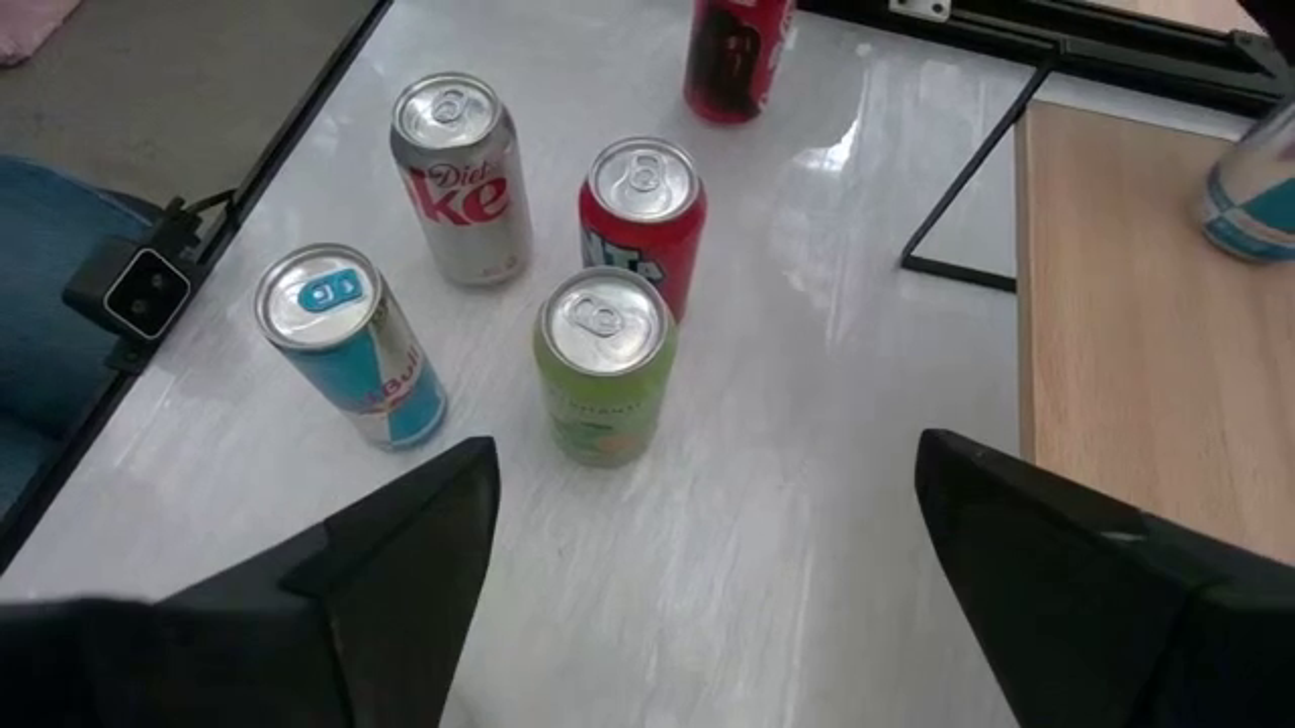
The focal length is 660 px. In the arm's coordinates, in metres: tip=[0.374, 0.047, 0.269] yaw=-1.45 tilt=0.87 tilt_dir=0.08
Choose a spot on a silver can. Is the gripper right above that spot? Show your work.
Silver can: at (456, 150)
Where the gripper would land: (644, 649)
Error right in the image: about -0.100 m
Error up in the image: about 0.214 m
Image right, in the arm's axes = (cos(yaw), sin(yaw)) = (cos(-1.45), sin(-1.45)) = (0.121, -0.993)
Image up, in the arm's axes = (-sin(yaw), cos(yaw)) = (0.993, 0.121)
Move = error right * image right + error up * image up = -0.100 * (0.121, -0.993) + 0.214 * (0.993, 0.121) = (0.200, 0.125) m
Target = tip + move = (0.374, 0.047) + (0.200, 0.125) = (0.574, 0.172) m
Distance to move = sqrt(0.200^2 + 0.125^2) = 0.236 m
Lined up (within 0.02 m)? 0.236 >= 0.02, so no
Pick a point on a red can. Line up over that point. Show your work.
Red can: at (640, 191)
Where the gripper would land: (644, 649)
Error right in the image: about -0.008 m
Error up in the image: about 0.191 m
Image right, in the arm's axes = (cos(yaw), sin(yaw)) = (cos(-1.45), sin(-1.45)) = (0.121, -0.993)
Image up, in the arm's axes = (-sin(yaw), cos(yaw)) = (0.993, 0.121)
Move = error right * image right + error up * image up = -0.008 * (0.121, -0.993) + 0.191 * (0.993, 0.121) = (0.189, 0.031) m
Target = tip + move = (0.374, 0.047) + (0.189, 0.031) = (0.563, 0.078) m
Distance to move = sqrt(0.189^2 + 0.031^2) = 0.192 m
Lined up before moving (within 0.02 m)? 0.192 >= 0.02, so no
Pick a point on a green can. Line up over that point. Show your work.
Green can: at (603, 326)
Where the gripper would land: (644, 649)
Error right in the image: about -0.024 m
Error up in the image: about 0.118 m
Image right, in the arm's axes = (cos(yaw), sin(yaw)) = (cos(-1.45), sin(-1.45)) = (0.121, -0.993)
Image up, in the arm's axes = (-sin(yaw), cos(yaw)) = (0.993, 0.121)
Move = error right * image right + error up * image up = -0.024 * (0.121, -0.993) + 0.118 * (0.993, 0.121) = (0.114, 0.038) m
Target = tip + move = (0.374, 0.047) + (0.114, 0.038) = (0.488, 0.085) m
Distance to move = sqrt(0.114^2 + 0.038^2) = 0.120 m
Lined up before moving (within 0.02 m)? 0.120 >= 0.02, so no
